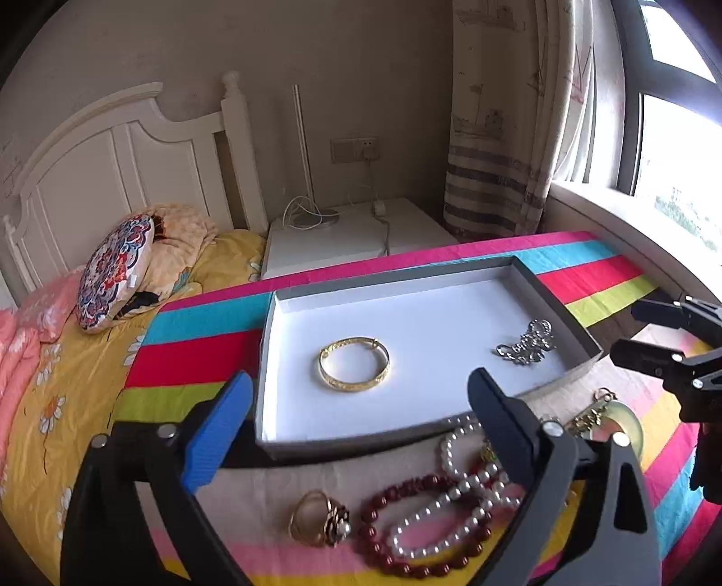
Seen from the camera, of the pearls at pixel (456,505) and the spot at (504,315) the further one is the spot at (504,315).
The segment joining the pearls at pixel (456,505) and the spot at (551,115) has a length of 664 mm.
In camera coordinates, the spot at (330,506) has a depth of 131 mm.
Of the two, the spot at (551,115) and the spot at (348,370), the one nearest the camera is the spot at (348,370).
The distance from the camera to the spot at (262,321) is 299 mm.
